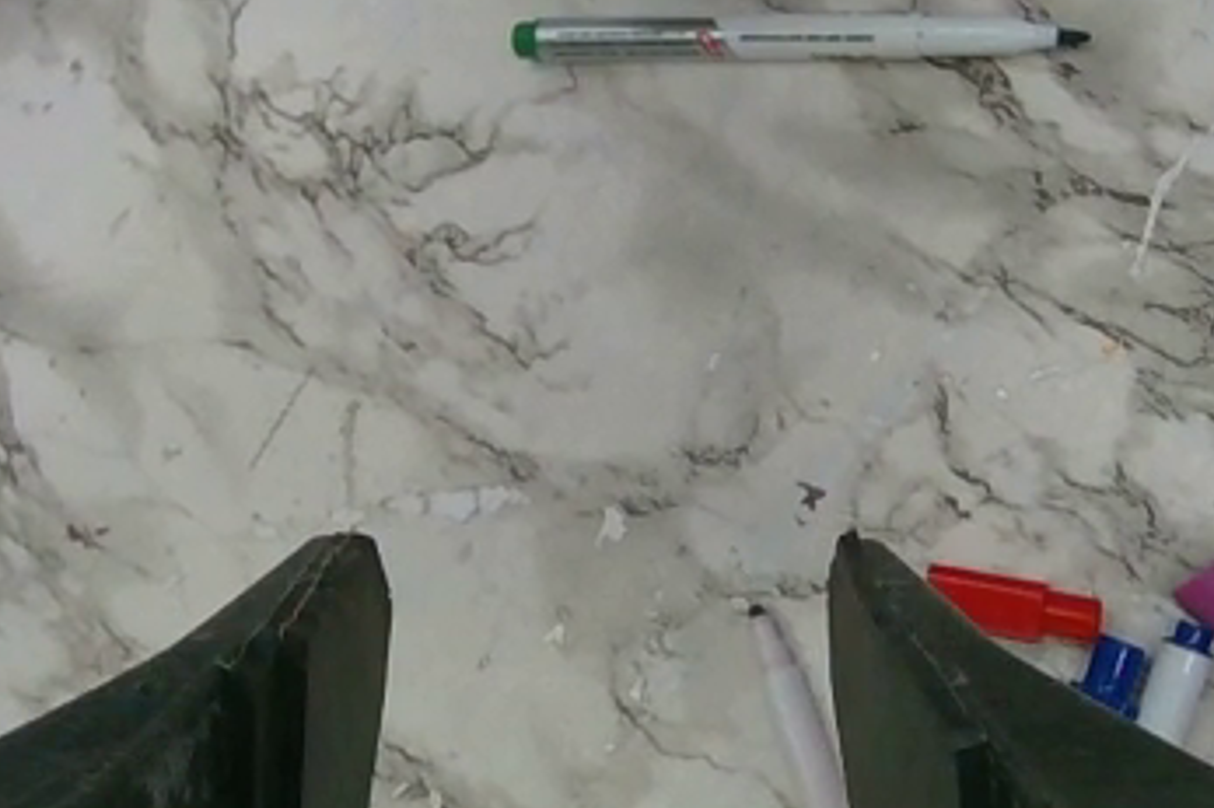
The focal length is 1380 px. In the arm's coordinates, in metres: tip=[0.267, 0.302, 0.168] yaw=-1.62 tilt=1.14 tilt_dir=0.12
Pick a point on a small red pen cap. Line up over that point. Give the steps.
Small red pen cap: at (1019, 610)
Spot straight below the gripper: (884, 650)
Error right in the picture ≈ 0.030 m
Error up in the picture ≈ 0.006 m
Picture right, in the arm's axes = (cos(yaw), sin(yaw)) = (cos(-1.62), sin(-1.62)) = (-0.049, -0.999)
Picture up, in the arm's axes = (-sin(yaw), cos(yaw)) = (0.999, -0.049)
Move = error right × picture right + error up × picture up = 0.030 × (-0.049, -0.999) + 0.006 × (0.999, -0.049) = (0.005, -0.030) m
New position = tip + move = (0.267, 0.302) + (0.005, -0.030) = (0.272, 0.272) m
Distance to move = √(0.005² + (-0.030)²) = 0.030 m
Lined up already (within 0.02 m)? 0.030 ≥ 0.02, so no
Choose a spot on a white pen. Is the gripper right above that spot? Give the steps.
White pen: at (879, 36)
Spot straight below the gripper: (884, 650)
Error right in the picture ≈ 0.008 m
Error up in the picture ≈ 0.133 m
Picture right, in the arm's axes = (cos(yaw), sin(yaw)) = (cos(-1.62), sin(-1.62)) = (-0.049, -0.999)
Picture up, in the arm's axes = (-sin(yaw), cos(yaw)) = (0.999, -0.049)
Move = error right × picture right + error up × picture up = 0.008 × (-0.049, -0.999) + 0.133 × (0.999, -0.049) = (0.132, -0.015) m
New position = tip + move = (0.267, 0.302) + (0.132, -0.015) = (0.399, 0.287) m
Distance to move = √(0.132² + (-0.015)²) = 0.133 m
Lined up (within 0.02 m)? 0.133 ≥ 0.02, so no
